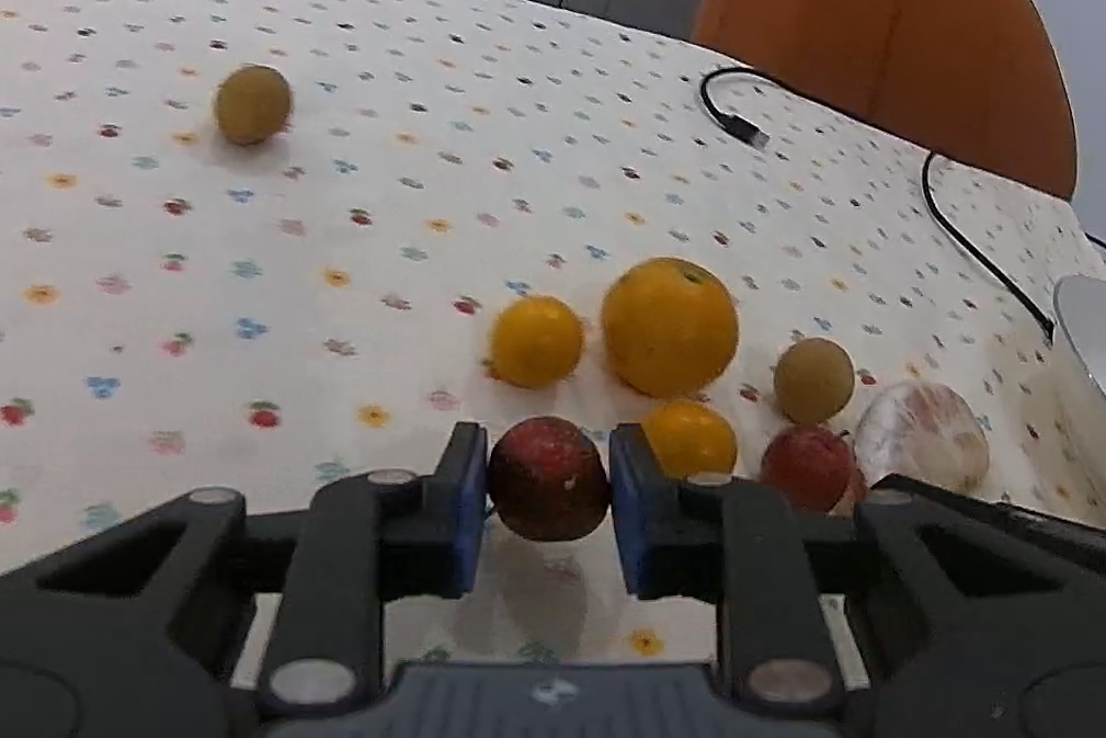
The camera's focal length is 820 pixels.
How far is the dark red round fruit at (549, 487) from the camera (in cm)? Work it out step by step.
Actual size ≈ 2.2 cm
Edges: (549, 416), (549, 542)
Size in the image = 542 − 416 = 126 px
Distance from the camera = focal length × actual size / size in the image = 820 × 2.2 / 126 = 14.3 cm
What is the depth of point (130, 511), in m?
0.139
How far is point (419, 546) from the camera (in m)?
0.096
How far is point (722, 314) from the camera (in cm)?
21.7
